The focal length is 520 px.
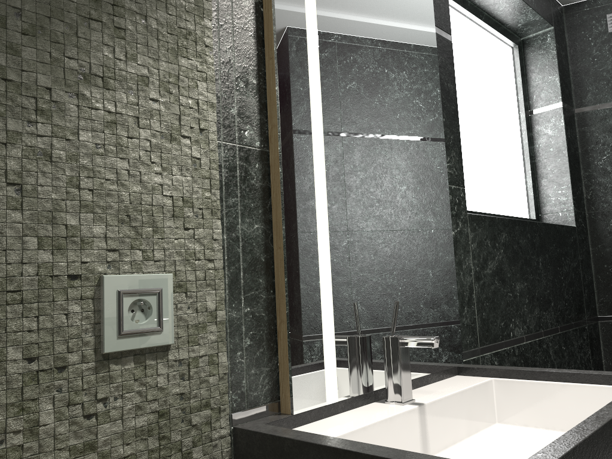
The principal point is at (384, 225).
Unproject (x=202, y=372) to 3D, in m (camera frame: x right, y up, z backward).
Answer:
(-0.35, -0.28, -1.00)

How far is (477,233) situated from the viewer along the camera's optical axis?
1876 millimetres

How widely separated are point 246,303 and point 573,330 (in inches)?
71.7

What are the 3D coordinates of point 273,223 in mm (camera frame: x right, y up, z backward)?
(-248, 4, -1166)

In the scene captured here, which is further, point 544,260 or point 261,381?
point 544,260

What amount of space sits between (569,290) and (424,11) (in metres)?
1.47

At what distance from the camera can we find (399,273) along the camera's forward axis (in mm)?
1427

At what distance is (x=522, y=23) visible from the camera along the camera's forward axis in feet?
8.91

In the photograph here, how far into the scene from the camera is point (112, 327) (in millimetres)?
872

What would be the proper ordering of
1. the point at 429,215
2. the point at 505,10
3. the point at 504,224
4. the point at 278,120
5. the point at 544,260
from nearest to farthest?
1. the point at 278,120
2. the point at 429,215
3. the point at 504,224
4. the point at 544,260
5. the point at 505,10

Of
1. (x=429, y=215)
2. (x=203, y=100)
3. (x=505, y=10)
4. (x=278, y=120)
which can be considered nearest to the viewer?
(x=203, y=100)

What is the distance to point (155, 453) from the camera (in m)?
0.91

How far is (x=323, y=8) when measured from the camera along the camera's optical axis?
1.33 metres

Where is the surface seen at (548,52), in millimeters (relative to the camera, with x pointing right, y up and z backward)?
(877, 922, -2787)

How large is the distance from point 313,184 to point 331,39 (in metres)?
0.40

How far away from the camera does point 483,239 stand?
1.90m

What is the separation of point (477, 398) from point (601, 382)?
0.32m

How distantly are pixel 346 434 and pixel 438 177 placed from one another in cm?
86

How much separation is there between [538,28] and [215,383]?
2.51 metres

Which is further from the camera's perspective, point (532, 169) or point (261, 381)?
point (532, 169)

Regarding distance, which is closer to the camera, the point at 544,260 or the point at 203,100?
the point at 203,100

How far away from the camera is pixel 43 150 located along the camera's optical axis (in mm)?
838

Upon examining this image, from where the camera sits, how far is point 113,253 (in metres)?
0.90
